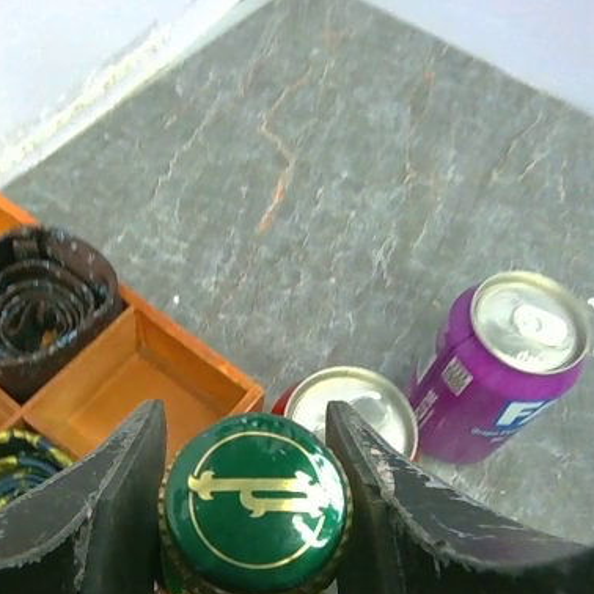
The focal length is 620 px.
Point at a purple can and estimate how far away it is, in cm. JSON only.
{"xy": [514, 337], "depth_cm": 27.3}
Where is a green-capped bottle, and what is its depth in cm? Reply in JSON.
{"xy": [255, 497], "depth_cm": 8.7}
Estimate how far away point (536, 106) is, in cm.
52.6
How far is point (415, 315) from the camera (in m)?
0.410
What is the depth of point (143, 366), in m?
0.374
